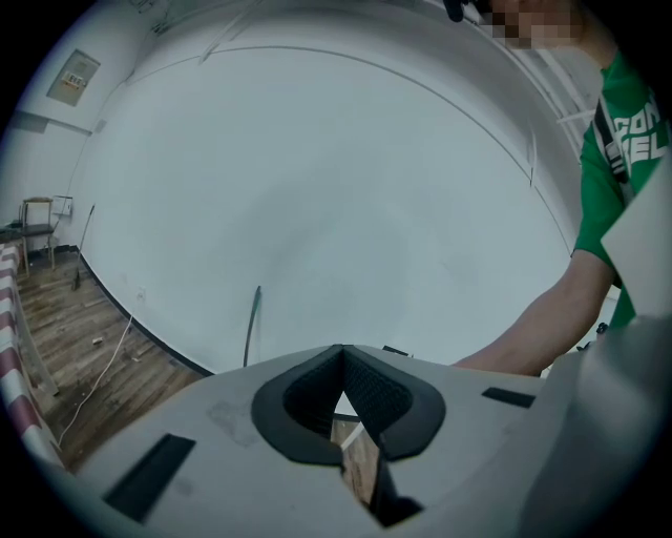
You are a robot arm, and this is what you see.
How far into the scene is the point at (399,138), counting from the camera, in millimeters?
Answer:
around 592 mm
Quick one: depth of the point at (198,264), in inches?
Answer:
around 24.7 in
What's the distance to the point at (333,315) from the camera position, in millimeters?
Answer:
around 712 mm
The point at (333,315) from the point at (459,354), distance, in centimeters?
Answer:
around 90.3 cm
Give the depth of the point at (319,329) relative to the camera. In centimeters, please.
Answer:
around 71.9 cm
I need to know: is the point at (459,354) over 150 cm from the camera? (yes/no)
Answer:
no
